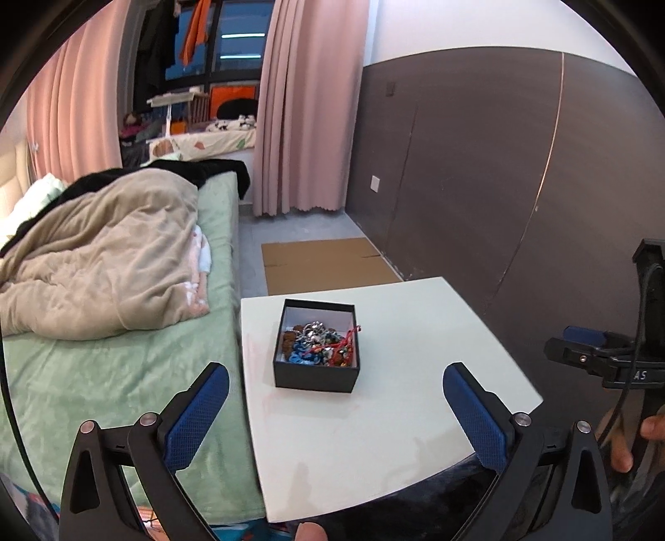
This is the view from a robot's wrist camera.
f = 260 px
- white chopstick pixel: Can't see any white chopstick
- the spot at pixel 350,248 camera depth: 1539 millimeters
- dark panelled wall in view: Yes
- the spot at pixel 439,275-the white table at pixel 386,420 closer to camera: The white table at pixel 386,420
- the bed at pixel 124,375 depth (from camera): 273 millimeters
